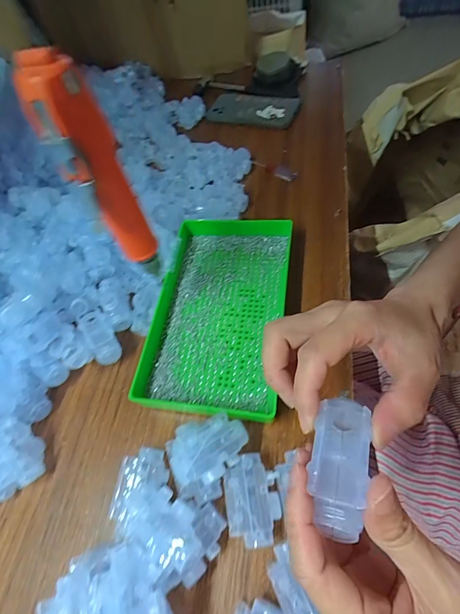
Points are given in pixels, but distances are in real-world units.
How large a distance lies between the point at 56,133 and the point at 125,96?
0.512m

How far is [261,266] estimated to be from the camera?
0.419 metres

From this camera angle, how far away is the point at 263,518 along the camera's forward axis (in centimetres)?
28.0

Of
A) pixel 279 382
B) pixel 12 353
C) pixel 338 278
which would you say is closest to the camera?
pixel 279 382

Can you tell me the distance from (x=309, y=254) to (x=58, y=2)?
760 mm

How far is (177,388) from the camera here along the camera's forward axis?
0.357 metres

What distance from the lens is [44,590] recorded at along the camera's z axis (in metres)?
0.294

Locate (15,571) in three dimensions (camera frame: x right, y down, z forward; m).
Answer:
(-0.197, 0.244, 0.305)

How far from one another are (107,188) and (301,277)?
0.245m

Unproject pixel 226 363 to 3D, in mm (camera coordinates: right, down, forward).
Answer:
(-4, 62, 364)

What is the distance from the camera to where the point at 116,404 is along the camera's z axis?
1.235 ft

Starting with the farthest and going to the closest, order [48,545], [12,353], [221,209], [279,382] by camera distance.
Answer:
[221,209] > [12,353] > [48,545] > [279,382]

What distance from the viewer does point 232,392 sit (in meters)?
0.348

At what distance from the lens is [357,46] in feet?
5.339

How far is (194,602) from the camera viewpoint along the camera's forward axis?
0.920 feet

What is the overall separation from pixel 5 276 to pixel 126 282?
0.554ft

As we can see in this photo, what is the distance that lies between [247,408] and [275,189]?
0.333 m

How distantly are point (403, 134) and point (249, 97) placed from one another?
34.8cm

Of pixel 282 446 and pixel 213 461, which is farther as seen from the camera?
pixel 282 446

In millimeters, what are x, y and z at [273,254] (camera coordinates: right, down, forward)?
(56, -67, 423)

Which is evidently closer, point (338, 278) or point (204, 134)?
point (338, 278)

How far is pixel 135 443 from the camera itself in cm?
35.2

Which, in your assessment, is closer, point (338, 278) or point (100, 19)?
point (338, 278)
